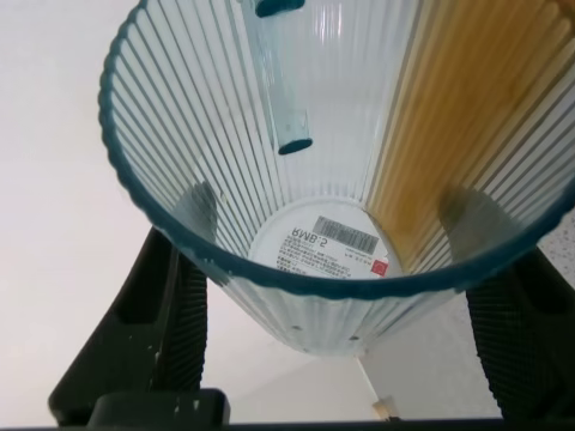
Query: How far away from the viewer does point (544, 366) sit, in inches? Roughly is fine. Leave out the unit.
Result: 3
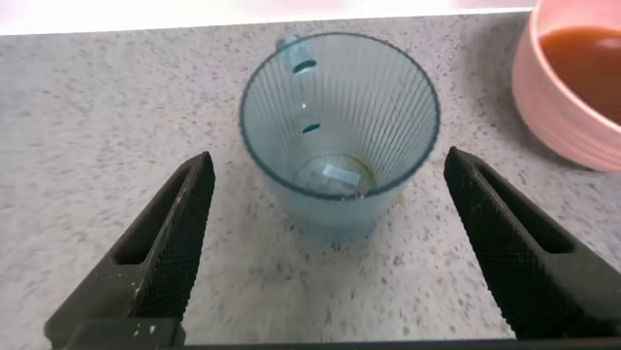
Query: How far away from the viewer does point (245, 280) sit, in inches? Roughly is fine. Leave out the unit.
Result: 8
